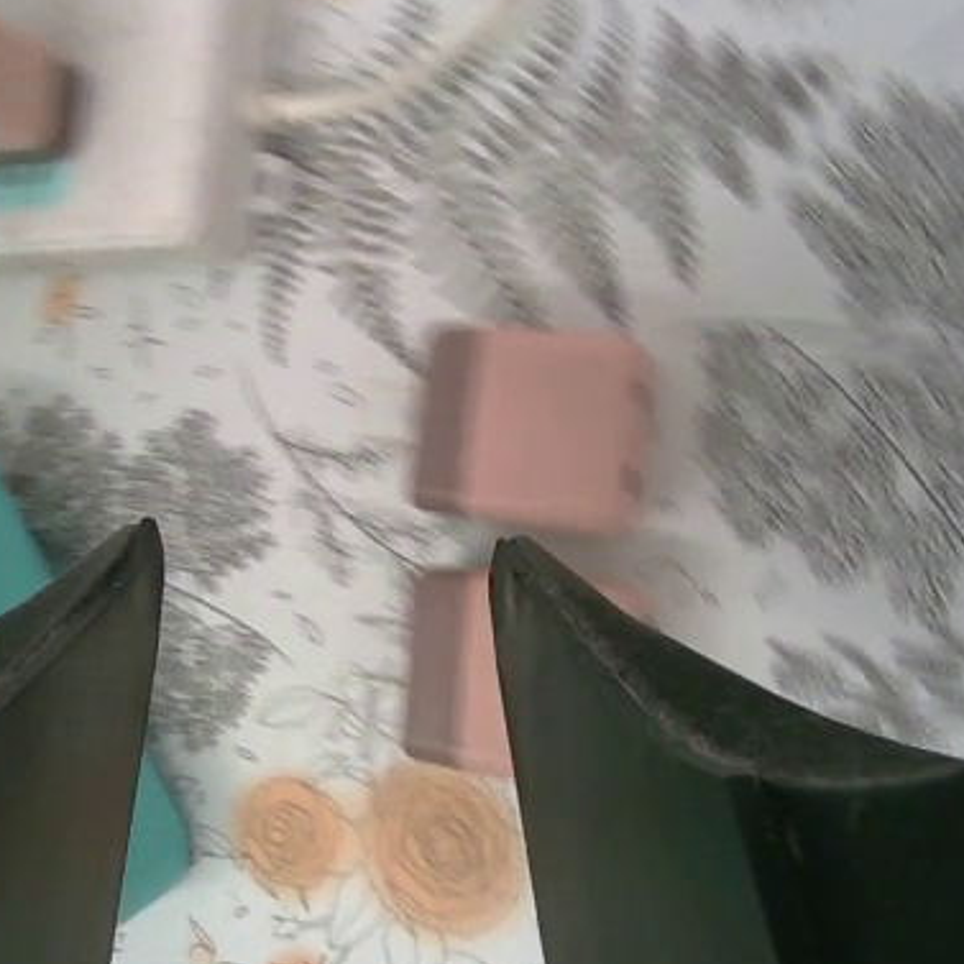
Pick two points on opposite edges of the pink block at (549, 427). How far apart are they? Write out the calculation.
Real size ≈ 4.7 cm
Endpoints: (422, 411), (651, 441)
Apparent size = √((651 − 422)² + (441 − 411)²) = 231 px
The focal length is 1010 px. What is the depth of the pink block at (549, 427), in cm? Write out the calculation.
Distance = focal length × real size / apparent size = 1010 × 4.7 / 231 = 20.5 cm
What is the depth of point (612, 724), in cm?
8.3
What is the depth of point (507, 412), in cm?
20.5
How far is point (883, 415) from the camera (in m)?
0.20
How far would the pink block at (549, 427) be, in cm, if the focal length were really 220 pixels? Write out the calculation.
Distance = focal length × real size / apparent size = 220 × 4.7 / 231 = 4.5 cm
